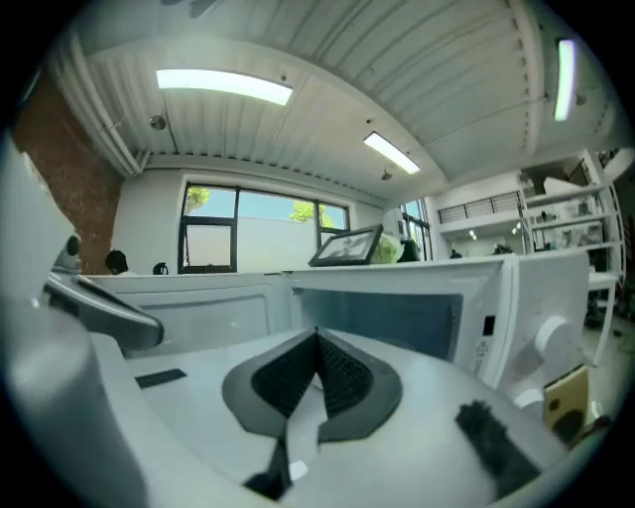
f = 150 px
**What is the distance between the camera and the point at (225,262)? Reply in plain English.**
That's 2.32 metres.

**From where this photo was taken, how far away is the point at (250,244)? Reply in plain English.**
2.53 metres or so.

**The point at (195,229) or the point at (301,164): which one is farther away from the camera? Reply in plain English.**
the point at (301,164)

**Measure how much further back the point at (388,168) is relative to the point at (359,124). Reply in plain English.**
My estimate is 0.99 metres.

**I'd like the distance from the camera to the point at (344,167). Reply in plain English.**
Around 2.62 metres.

